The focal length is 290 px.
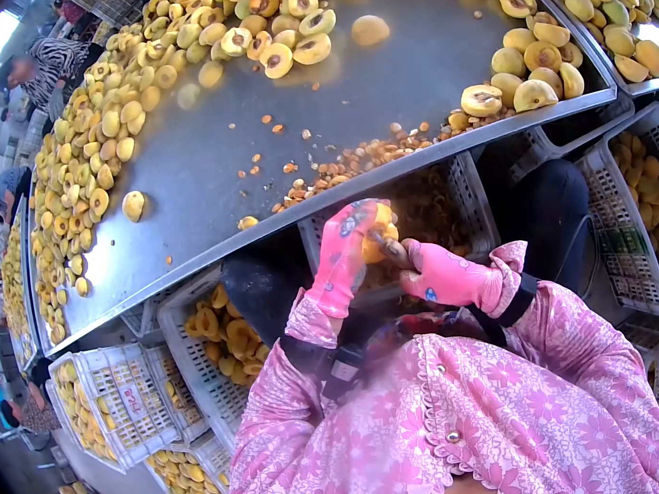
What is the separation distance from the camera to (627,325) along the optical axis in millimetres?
570

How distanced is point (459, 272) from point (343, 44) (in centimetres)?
48.8

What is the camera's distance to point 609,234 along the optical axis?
55.6 cm

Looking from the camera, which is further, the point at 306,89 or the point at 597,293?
the point at 597,293

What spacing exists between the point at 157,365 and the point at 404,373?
881 millimetres

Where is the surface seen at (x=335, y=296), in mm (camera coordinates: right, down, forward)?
(6, 53, 317)

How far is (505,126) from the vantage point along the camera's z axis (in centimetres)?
31.7

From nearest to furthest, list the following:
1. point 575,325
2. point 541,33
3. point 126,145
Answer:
point 575,325, point 541,33, point 126,145

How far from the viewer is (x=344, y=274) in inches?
12.30

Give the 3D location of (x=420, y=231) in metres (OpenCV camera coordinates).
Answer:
(0.229, -0.039, 0.710)

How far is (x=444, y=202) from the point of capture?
27.79 inches

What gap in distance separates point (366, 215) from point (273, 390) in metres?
0.228

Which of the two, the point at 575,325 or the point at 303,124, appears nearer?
the point at 575,325

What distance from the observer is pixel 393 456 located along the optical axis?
177 millimetres

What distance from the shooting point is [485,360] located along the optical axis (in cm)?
24.8

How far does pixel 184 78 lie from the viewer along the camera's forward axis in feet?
2.032

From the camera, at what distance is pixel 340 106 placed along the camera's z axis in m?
0.449

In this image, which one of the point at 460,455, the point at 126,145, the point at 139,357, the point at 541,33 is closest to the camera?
the point at 460,455

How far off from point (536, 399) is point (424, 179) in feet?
2.249

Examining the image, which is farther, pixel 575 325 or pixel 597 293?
pixel 597 293

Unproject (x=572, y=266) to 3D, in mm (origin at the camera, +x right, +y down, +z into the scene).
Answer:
(331, 32, 300)

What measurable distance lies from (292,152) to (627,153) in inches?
36.99

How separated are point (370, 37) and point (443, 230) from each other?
488 mm
